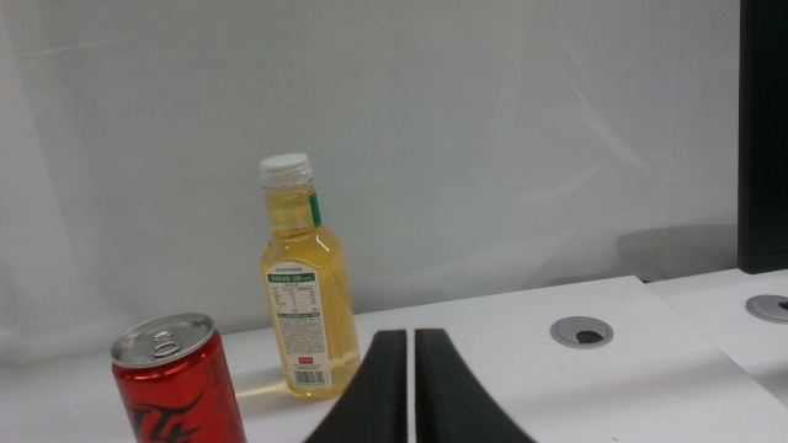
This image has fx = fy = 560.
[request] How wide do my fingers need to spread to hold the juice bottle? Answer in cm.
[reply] 6.7
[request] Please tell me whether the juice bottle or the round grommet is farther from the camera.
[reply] round grommet
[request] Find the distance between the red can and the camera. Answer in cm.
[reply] 30.9
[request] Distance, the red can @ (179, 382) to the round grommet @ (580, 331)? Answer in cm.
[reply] 36.7
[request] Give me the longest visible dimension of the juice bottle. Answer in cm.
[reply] 20.6
